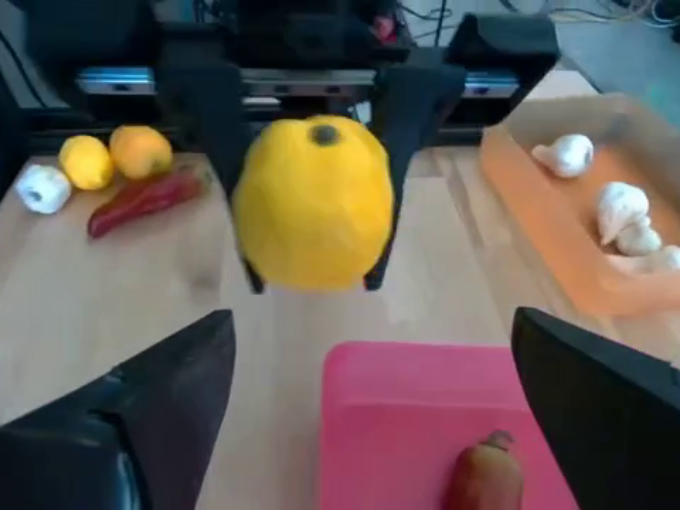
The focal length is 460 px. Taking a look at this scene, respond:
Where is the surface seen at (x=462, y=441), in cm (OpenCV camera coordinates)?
(8.3, 12.7, 31.6)

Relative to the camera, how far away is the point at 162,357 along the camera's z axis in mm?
78

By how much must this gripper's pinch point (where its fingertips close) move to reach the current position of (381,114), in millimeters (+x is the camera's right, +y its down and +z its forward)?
(7, -67, 52)

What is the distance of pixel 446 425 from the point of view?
1.060ft

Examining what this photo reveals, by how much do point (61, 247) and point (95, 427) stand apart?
0.43 meters

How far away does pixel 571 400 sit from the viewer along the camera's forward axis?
0.09m

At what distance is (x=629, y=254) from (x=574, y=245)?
8.1cm

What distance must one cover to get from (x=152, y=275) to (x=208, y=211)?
0.305 feet

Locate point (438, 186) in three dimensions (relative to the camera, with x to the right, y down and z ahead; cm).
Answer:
(10.7, -7.5, 50.8)

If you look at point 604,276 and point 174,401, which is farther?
point 604,276

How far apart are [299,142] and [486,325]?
1.024ft

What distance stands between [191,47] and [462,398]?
281mm

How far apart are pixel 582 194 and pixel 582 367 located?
48.1cm

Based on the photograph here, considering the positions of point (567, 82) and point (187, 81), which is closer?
point (187, 81)

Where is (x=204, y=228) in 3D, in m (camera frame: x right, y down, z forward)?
(-0.132, -0.026, 0.446)

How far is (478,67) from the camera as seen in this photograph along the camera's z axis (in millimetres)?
178

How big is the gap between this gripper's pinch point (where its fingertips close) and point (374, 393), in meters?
0.23

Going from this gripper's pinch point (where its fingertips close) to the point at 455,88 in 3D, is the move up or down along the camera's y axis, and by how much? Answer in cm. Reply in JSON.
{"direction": "up", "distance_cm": 7.6}

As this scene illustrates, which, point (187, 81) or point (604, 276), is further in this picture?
point (604, 276)

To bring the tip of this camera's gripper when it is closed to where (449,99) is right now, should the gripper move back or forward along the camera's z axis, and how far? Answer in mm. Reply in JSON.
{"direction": "forward", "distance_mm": 55}

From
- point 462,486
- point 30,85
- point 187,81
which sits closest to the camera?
point 187,81

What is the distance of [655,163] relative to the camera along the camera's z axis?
508 millimetres

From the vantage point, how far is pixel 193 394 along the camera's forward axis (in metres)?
0.08

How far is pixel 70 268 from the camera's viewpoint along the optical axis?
40.4 centimetres

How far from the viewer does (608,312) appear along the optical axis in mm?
390

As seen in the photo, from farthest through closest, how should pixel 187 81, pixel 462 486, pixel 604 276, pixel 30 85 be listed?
pixel 30 85, pixel 604 276, pixel 462 486, pixel 187 81

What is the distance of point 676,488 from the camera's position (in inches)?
2.52
